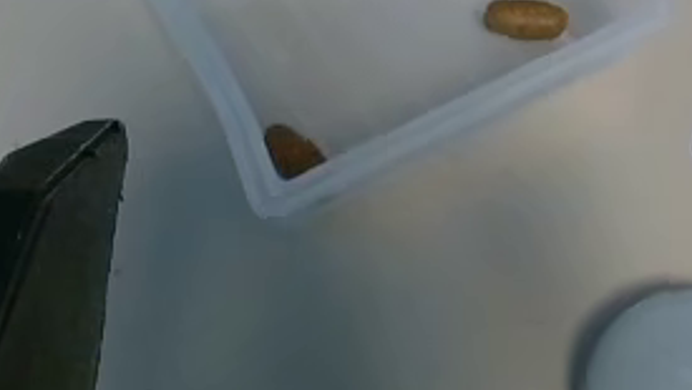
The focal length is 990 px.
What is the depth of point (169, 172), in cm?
23.2
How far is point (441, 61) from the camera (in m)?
0.248
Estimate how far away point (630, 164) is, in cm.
23.3
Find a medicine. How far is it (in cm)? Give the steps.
Location: (512, 16)
Opposite edges: (484, 18), (567, 18)
Apparent size = 567 - 484 = 83 px
Real size: about 2.1 cm
Depth = focal length * real size / apparent size = 990 * 2.1 / 83 = 25.0 cm
